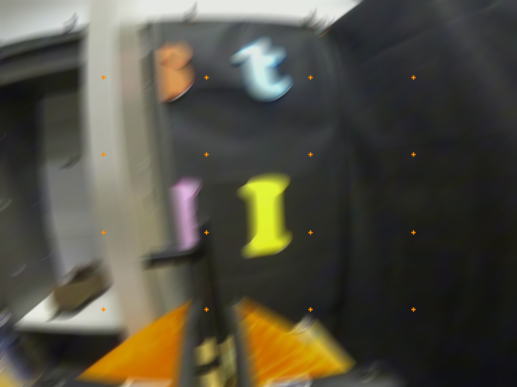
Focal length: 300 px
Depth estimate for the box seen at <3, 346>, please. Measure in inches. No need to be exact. around 17 in
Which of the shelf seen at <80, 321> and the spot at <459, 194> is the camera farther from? the spot at <459, 194>
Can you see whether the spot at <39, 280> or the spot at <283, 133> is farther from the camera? the spot at <283, 133>
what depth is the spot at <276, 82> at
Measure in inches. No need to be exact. around 41 in
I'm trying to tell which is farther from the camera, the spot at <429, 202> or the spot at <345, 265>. the spot at <345, 265>
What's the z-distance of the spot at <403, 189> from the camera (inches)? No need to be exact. around 35 in
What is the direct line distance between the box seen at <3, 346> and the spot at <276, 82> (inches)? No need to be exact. around 52 in
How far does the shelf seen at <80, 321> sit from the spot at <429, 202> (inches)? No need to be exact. around 37 in
